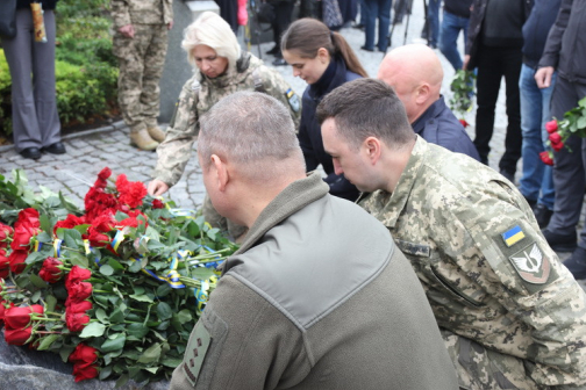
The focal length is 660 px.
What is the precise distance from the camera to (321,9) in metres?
9.76

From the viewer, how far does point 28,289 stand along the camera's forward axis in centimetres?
277

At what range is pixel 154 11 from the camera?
6411 mm

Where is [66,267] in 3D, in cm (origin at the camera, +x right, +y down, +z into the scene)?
(-93, 30, 271)

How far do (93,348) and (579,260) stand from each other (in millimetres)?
3381

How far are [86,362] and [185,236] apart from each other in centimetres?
87

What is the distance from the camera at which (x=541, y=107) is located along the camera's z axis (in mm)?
5465

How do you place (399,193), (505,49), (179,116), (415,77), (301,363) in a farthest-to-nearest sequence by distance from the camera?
(505,49) > (179,116) > (415,77) > (399,193) > (301,363)

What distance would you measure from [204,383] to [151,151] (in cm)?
512

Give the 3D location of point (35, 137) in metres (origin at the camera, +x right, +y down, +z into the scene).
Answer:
(-2.41, -0.54, 6.15)

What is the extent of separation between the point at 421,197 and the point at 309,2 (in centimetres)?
795

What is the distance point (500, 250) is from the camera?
2.12 metres

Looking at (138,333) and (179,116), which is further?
(179,116)

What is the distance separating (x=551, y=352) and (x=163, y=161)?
2.47 metres

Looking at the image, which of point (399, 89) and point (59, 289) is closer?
point (59, 289)

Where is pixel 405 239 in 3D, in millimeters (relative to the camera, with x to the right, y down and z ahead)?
(400, 160, 2364)

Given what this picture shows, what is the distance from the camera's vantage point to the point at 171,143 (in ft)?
13.2

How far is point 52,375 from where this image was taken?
2567 millimetres

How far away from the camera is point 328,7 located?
31.6 feet

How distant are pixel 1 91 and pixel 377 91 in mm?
5206

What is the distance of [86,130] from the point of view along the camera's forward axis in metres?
7.01

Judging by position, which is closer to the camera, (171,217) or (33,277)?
(33,277)

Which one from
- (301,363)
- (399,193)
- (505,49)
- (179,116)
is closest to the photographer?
(301,363)
